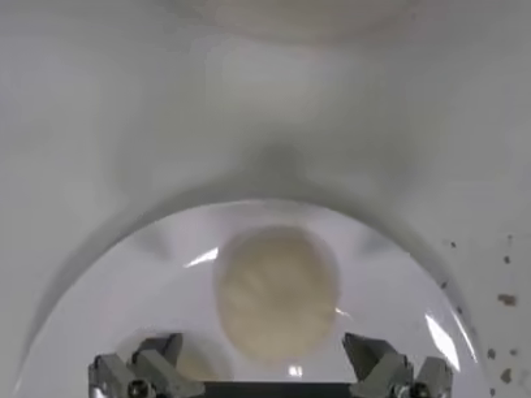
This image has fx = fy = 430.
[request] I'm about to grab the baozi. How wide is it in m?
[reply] 0.085 m
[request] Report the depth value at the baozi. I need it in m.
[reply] 0.297 m
